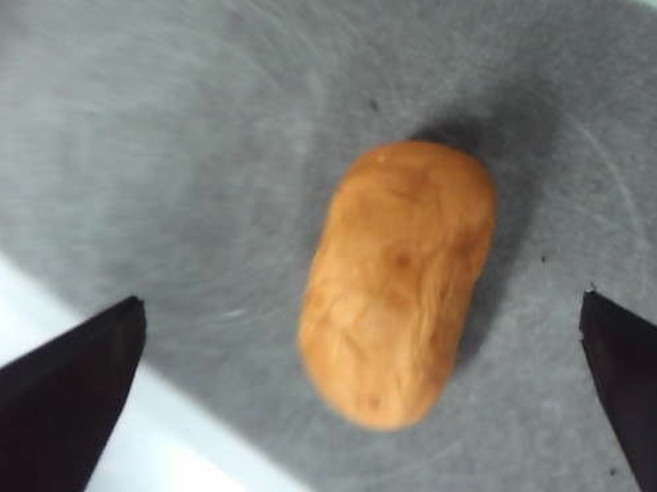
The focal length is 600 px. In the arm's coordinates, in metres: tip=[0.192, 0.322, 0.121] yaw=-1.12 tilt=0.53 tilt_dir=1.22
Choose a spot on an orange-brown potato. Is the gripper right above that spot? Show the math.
Orange-brown potato: at (400, 278)
Going straight down, the gripper lands at: (425, 279)
Gap right in the image ~ -0.007 m
Gap up in the image ~ 0.000 m
Image right, in the arm's axes = (cos(yaw), sin(yaw)) = (cos(-1.12), sin(-1.12)) = (0.436, -0.900)
Image up, in the arm's axes = (-sin(yaw), cos(yaw)) = (0.900, 0.436)
Move = gap right * image right + gap up * image up = -0.007 * (0.436, -0.900) + 0.000 * (0.900, 0.436) = (-0.003, 0.006) m
Target = tip + move = (0.192, 0.322) + (-0.003, 0.006) = (0.189, 0.328) m
Distance to move = sqrt((-0.003)**2 + 0.006**2) = 0.007 m
Lined up (within 0.02 m)? 0.007 < 0.02, so yes
